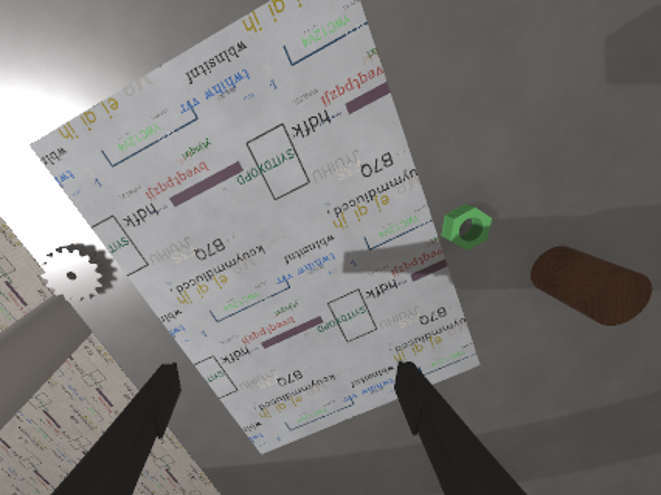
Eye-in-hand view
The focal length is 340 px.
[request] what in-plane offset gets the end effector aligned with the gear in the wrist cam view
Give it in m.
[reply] 0.14 m to the left; 0.00 m up
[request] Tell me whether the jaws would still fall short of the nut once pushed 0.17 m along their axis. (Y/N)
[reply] N
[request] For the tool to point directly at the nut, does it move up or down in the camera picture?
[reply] up
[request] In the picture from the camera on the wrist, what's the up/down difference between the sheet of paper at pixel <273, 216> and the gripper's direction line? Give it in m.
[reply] 0.04 m up
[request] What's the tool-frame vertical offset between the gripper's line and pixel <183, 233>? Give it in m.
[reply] 0.03 m up
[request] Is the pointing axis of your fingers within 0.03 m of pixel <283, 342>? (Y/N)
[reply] N
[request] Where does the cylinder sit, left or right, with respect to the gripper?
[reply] right
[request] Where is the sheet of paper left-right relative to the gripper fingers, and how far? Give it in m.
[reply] 0.01 m to the left
